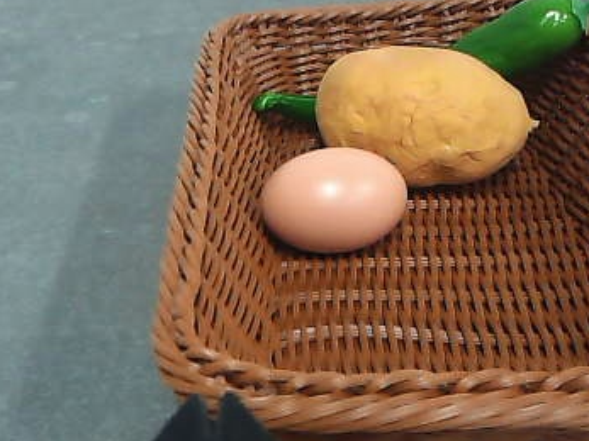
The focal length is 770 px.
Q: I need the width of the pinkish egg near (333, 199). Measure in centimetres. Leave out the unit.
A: 5.8
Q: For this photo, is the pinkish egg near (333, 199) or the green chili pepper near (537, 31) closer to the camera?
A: pinkish egg
